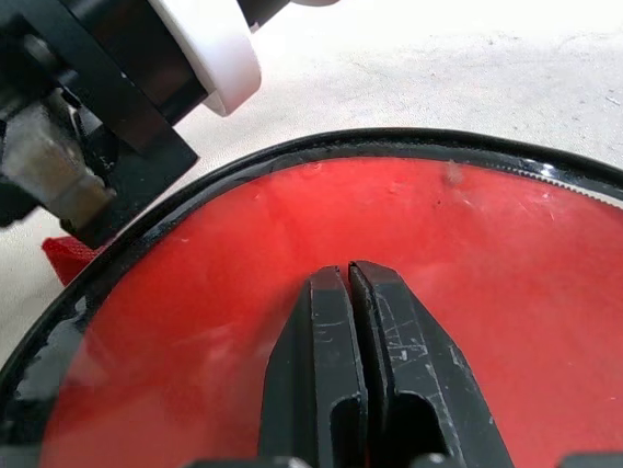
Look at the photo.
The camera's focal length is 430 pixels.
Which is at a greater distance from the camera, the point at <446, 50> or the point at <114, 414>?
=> point at <446, 50>
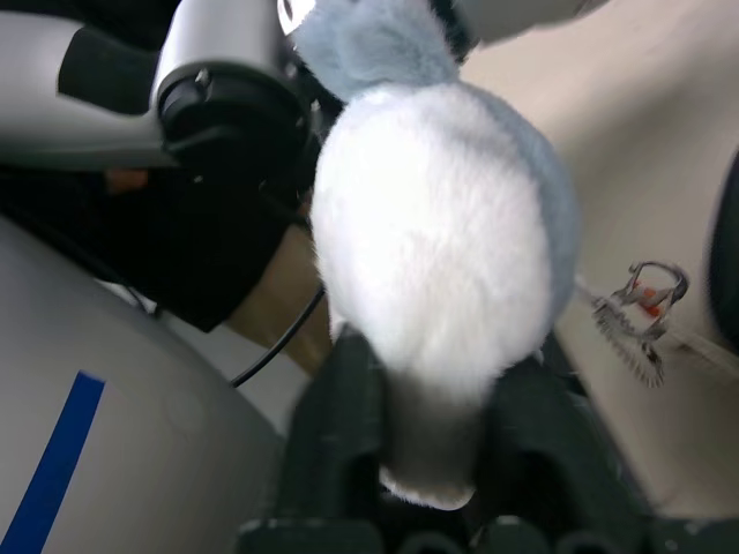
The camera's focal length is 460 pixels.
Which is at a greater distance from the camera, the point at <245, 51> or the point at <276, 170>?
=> point at <276, 170>
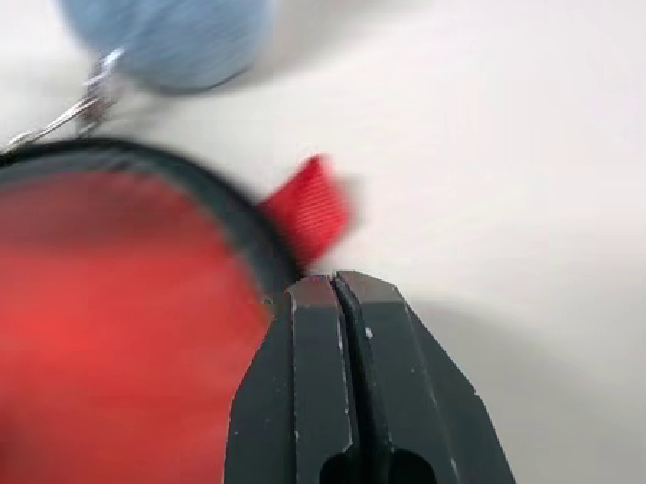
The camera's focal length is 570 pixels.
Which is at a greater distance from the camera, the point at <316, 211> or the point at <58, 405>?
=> point at <316, 211>
